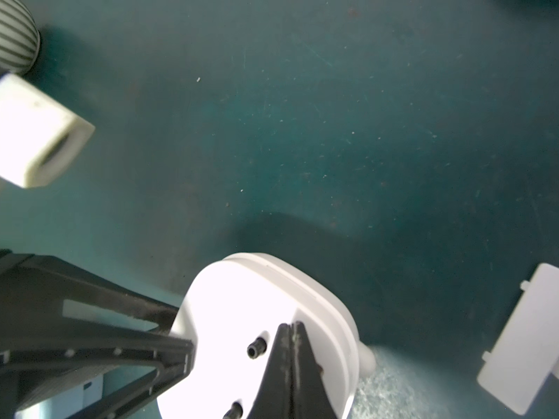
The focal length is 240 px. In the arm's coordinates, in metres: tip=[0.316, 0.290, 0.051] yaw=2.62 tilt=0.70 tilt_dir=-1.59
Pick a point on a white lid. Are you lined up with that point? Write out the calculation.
White lid: pixel (536, 348)
Where the gripper would land if it went straight down: (313, 311)
Offset right in the image ≈ 0.096 m
Offset up in the image ≈ -0.005 m
Image right, in the arm's axes = (cos(yaw), sin(yaw)) = (cos(2.62), sin(2.62)) = (-0.867, 0.498)
Image up, in the arm's axes = (-sin(yaw), cos(yaw)) = (-0.498, -0.867)
Move = offset right × image right + offset up × image up = 0.096 × (-0.867, 0.498) + (-0.005) × (-0.498, -0.867) = (-0.081, 0.052) m
Goal = tip + move = (0.316, 0.290) + (-0.081, 0.052) = (0.235, 0.342) m
Distance to move = √((-0.081)² + 0.052²) = 0.096 m
Lined up (within 0.02 m)? 0.096 ≥ 0.02, so no
